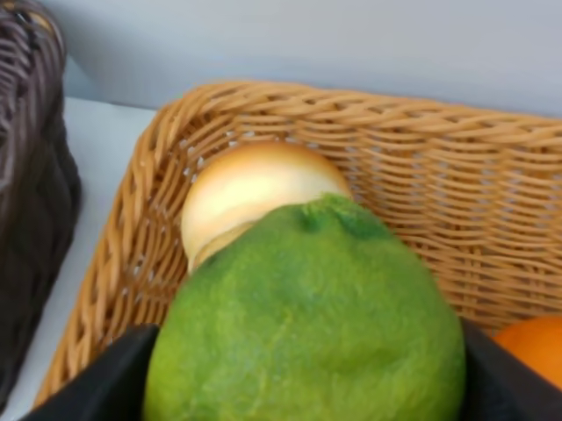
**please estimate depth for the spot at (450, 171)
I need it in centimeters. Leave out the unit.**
21.3

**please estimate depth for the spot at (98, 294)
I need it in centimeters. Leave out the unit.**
18.3

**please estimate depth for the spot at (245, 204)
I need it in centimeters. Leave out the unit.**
18.5

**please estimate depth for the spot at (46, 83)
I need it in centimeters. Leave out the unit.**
19.7

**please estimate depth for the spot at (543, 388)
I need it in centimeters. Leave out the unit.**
9.7

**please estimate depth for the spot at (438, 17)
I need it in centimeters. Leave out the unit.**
20.3

